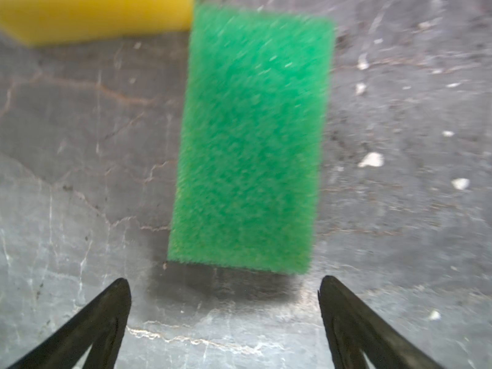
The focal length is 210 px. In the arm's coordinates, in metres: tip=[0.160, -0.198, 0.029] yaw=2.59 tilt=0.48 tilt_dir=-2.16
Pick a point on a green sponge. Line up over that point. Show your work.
Green sponge: pixel (249, 154)
Where the gripper would land: (223, 271)
Offset right in the image ~ 0.012 m
Offset up in the image ~ 0.060 m
Image right, in the arm's axes = (cos(yaw), sin(yaw)) = (cos(2.59), sin(2.59)) = (-0.852, 0.524)
Image up, in the arm's axes = (-sin(yaw), cos(yaw)) = (-0.524, -0.852)
Move = offset right * image right + offset up * image up = 0.012 * (-0.852, 0.524) + 0.060 * (-0.524, -0.852) = (-0.042, -0.045) m
Target = tip + move = (0.160, -0.198) + (-0.042, -0.045) = (0.118, -0.243) m
Length of the move = sqrt((-0.042)**2 + (-0.045)**2) = 0.062 m
Already lined up (within 0.02 m)? 0.062 >= 0.02, so no
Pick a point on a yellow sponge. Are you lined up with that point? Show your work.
Yellow sponge: pixel (38, 22)
Where the gripper would land: (223, 271)
Offset right in the image ~ -0.090 m
Offset up in the image ~ 0.122 m
Image right, in the arm's axes = (cos(yaw), sin(yaw)) = (cos(2.59), sin(2.59)) = (-0.852, 0.524)
Image up, in the arm's axes = (-sin(yaw), cos(yaw)) = (-0.524, -0.852)
Move = offset right * image right + offset up * image up = -0.090 * (-0.852, 0.524) + 0.122 * (-0.524, -0.852) = (0.013, -0.151) m
Target = tip + move = (0.160, -0.198) + (0.013, -0.151) = (0.173, -0.349) m
Length of the move = sqrt(0.013**2 + (-0.151)**2) = 0.152 m
Lined up (within 0.02 m)? 0.152 >= 0.02, so no
